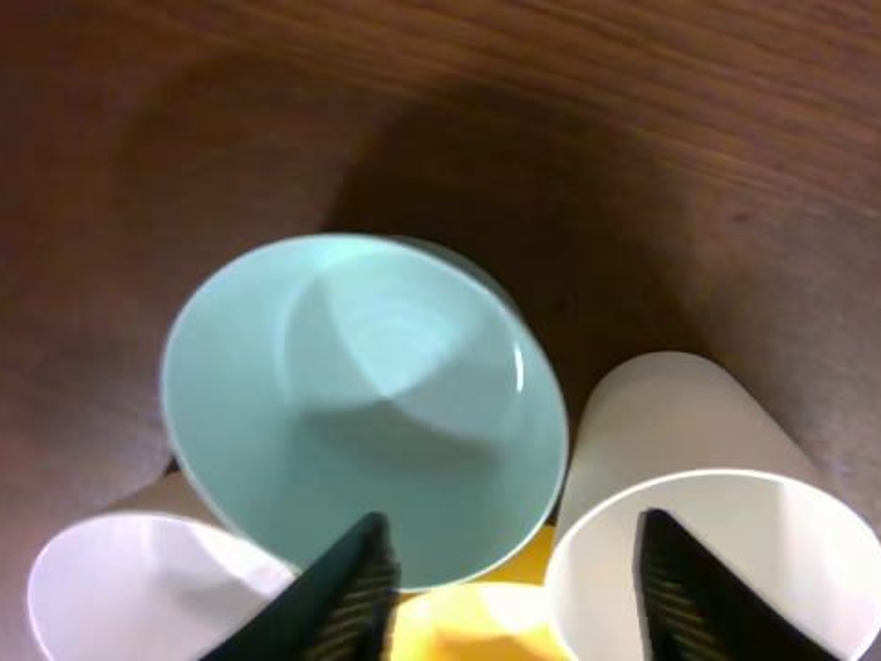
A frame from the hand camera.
What side-to-side motion aligns the claw with the blue-green cup, in cm? Return JSON. Count right as positive. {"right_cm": -5.9}
How far ahead of the fingertips, along the gripper's axis, is the blue-green cup, in cm? Return JSON. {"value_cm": 11.9}
